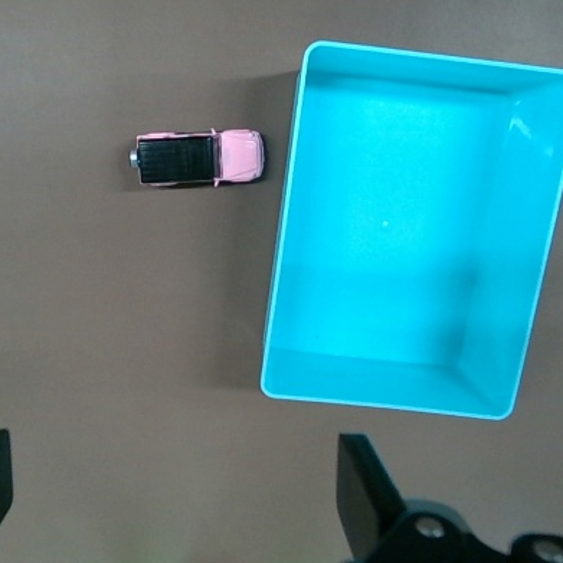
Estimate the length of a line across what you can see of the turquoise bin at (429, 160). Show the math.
Actual size ≈ 24.4 cm
Edge pixels: (281, 215), (547, 250)
Size in pixels = √((547 − 281)² + (250 − 215)²) = 268 px
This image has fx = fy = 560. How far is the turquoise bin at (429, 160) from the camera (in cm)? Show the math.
Depth = focal length × actual size / size in pixels = 560 × 24.4 / 268 = 51.0 cm
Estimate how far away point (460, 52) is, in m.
0.552
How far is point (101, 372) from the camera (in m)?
0.612
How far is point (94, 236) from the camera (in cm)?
58.8
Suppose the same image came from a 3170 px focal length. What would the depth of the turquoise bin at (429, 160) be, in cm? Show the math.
Depth = focal length × actual size / size in pixels = 3170 × 24.4 / 268 = 288.6 cm
